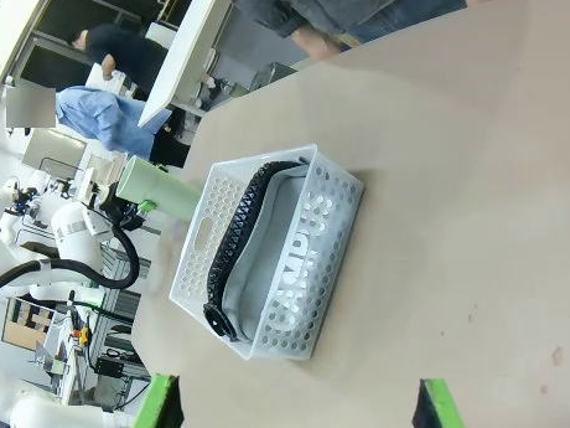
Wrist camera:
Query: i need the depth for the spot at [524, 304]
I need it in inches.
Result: 10.5 inches.
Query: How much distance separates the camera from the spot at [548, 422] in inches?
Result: 8.6 inches.
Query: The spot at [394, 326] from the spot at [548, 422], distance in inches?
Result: 6.9 inches.
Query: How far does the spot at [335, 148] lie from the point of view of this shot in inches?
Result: 23.0 inches.
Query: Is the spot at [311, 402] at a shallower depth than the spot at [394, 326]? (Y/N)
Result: N.
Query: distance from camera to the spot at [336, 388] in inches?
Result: 16.9 inches.
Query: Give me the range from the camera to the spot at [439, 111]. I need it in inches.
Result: 15.9 inches.
